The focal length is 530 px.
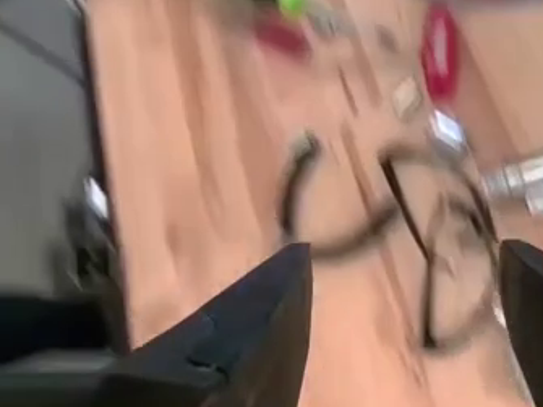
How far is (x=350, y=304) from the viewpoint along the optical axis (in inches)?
14.91

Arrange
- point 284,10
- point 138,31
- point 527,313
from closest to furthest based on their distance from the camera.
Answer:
point 527,313
point 284,10
point 138,31

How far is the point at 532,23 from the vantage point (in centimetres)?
34.8

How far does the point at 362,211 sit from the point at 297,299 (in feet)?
1.003

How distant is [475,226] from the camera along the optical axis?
342 millimetres

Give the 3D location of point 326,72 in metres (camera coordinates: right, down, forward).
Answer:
(0.046, -0.110, 0.432)

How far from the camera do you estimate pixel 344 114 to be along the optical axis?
1.359 feet

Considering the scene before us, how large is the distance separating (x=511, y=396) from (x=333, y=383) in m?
0.121

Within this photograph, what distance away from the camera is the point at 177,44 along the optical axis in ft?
1.738

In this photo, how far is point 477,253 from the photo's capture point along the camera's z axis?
33.8cm

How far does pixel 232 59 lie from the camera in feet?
1.602

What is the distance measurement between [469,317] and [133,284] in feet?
0.956

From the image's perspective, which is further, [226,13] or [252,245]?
[226,13]

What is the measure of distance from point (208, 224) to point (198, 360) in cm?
39.9

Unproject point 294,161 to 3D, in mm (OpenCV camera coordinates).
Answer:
(20, -34, 428)

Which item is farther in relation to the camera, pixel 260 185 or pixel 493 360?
pixel 260 185

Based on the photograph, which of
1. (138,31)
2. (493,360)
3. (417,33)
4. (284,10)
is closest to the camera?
(493,360)

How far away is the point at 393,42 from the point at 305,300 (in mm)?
353

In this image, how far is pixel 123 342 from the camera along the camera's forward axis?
479mm

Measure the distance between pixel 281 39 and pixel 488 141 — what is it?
0.206 m

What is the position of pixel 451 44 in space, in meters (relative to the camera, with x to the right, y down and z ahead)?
(0.132, -0.117, 0.365)

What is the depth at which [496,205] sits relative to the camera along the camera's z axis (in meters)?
0.337

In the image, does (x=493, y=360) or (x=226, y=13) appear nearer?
(x=493, y=360)
